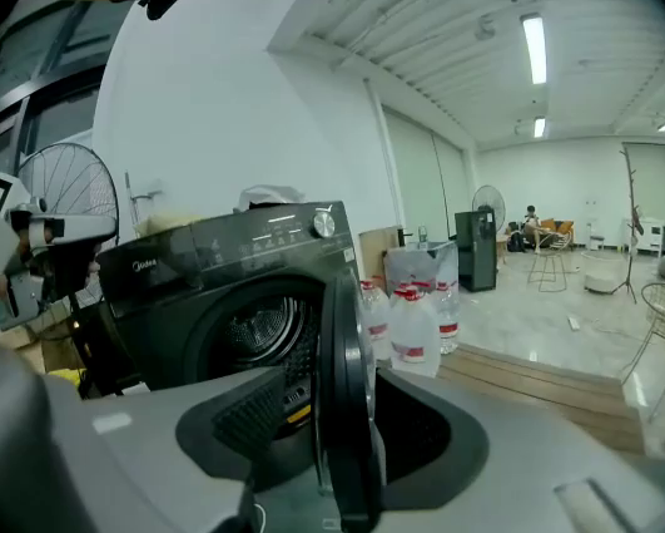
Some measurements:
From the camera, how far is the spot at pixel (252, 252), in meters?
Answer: 0.363 m
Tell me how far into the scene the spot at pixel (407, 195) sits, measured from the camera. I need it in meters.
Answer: 2.204 m
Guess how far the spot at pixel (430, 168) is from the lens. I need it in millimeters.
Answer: 2563 mm
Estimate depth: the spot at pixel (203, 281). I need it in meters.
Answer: 0.311 m
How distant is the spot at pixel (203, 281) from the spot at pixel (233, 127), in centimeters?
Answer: 111.0 cm
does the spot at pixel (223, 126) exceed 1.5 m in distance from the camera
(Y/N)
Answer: N
